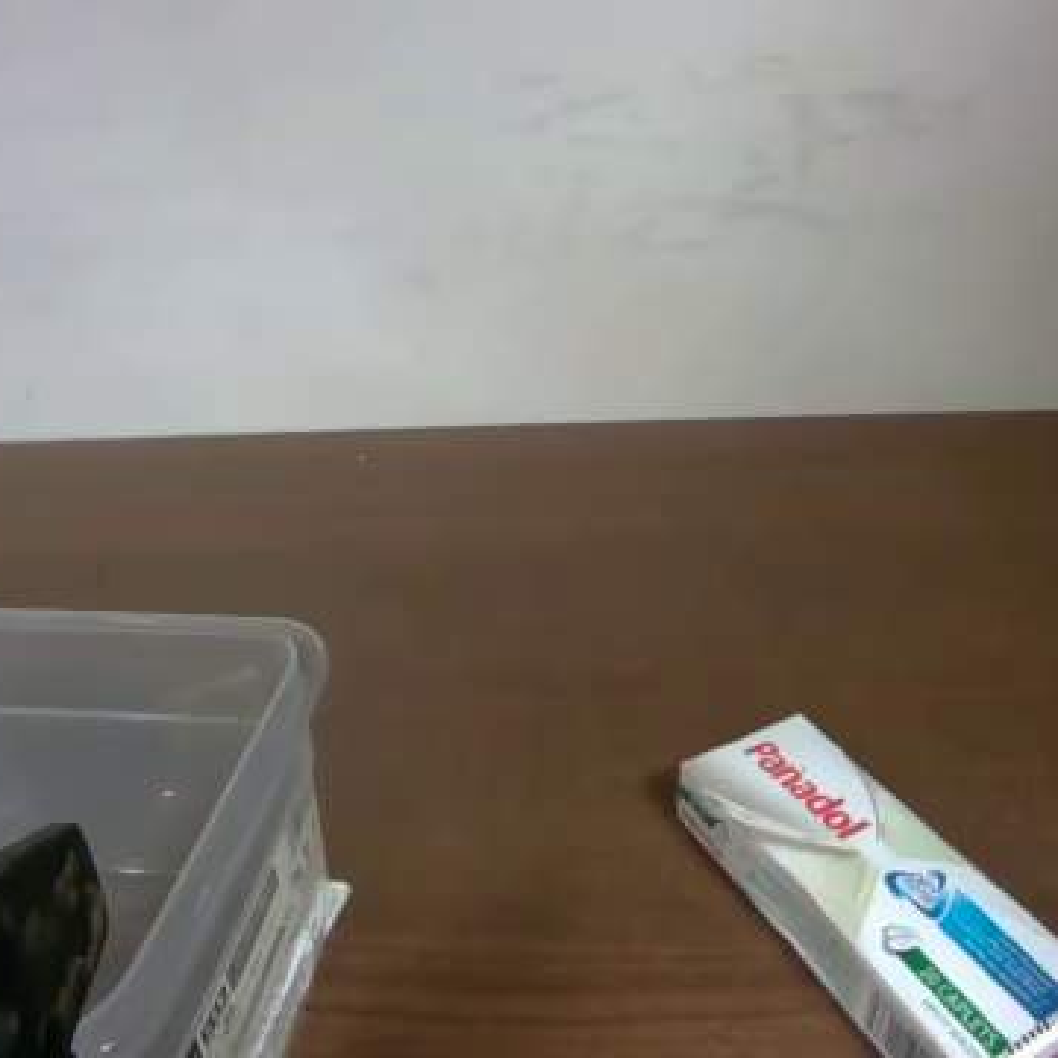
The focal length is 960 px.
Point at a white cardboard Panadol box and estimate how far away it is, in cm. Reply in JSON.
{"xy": [950, 974], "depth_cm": 23.7}
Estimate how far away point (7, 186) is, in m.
0.558
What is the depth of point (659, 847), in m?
0.316
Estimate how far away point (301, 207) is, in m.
0.563
